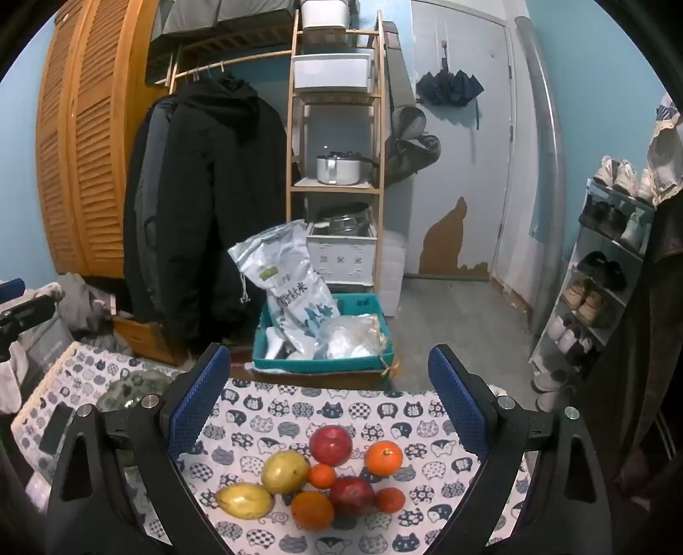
Can you see whether point (463, 158) or point (329, 468) is farther from the camera?
Between point (329, 468) and point (463, 158), the one that lies farther from the camera is point (463, 158).
Report the depth value at the teal crate seen at (324, 363). Report lengths in inches.
Relative to the camera, the teal crate seen at (324, 363) sits at a depth of 23.5 inches.
I need to know which of the wooden shelf seen at (337, 141) and point (139, 90) is farther from the camera.
Checking the wooden shelf seen at (337, 141) against point (139, 90), the farther from the camera turns out to be the wooden shelf seen at (337, 141).
Tell me the distance between the camera and point (297, 479). Report lengths in inches.
Measured from the camera, point (297, 479) is 11.6 inches away.
Give me the depth of point (415, 85). Report lengths in inches.
From the lens, point (415, 85) is about 45.6 inches away.
Tell me the distance between the wooden shelf seen at (337, 141) and point (329, 468). Report lengths in inches.
The wooden shelf seen at (337, 141) and point (329, 468) sit about 41.6 inches from each other.
How far does the camera sit from point (402, 311) in inches?
The depth of point (402, 311) is 55.1 inches.
